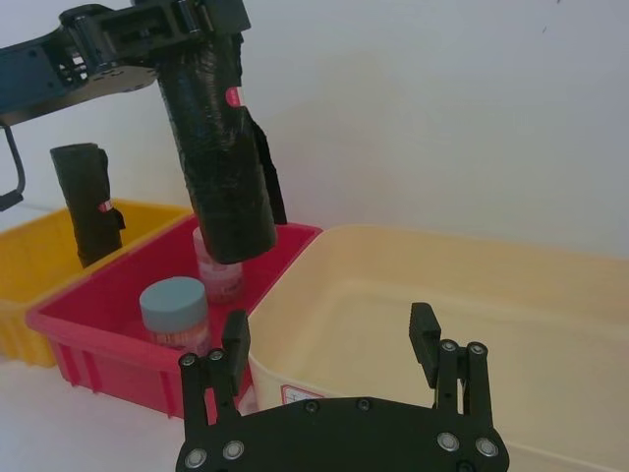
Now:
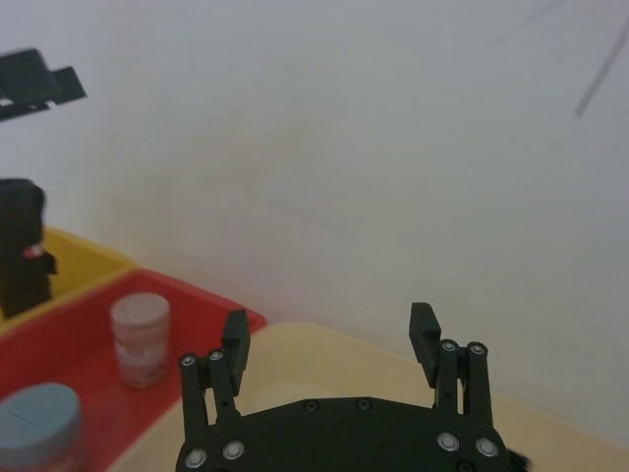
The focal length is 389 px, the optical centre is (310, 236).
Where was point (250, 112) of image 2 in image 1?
[277, 56]
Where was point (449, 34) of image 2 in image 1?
out of view
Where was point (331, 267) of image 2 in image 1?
[364, 181]
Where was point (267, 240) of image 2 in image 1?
[304, 170]
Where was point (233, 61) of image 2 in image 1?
[257, 13]
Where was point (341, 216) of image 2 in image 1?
[368, 133]
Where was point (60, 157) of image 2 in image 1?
[93, 136]
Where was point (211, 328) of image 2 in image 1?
[271, 248]
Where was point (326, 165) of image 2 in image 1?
[351, 90]
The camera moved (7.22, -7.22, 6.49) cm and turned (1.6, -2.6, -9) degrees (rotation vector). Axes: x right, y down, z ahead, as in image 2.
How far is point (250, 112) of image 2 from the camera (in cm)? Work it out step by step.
Same point in image 1: (277, 56)
Lens distortion: small
Without the rotation = (277, 56) rotated by (-1.6, 2.6, 9) degrees = (322, 68)
Parallax in x = 322 - 250 = 72 px
Pixels from centre = 322 - 310 = 12 px
Depth = (focal length * move right - pixels from centre * move ahead) / parallax = (389 * 7.22 - 12 * 6.49) / 72 = (2808.58 - 77.88) / 72 = 2730.7 / 72 = 37.9 cm
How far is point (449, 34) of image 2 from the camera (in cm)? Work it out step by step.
Same point in image 1: out of view, so can't triangulate
Estimated depth: about 28.7 cm
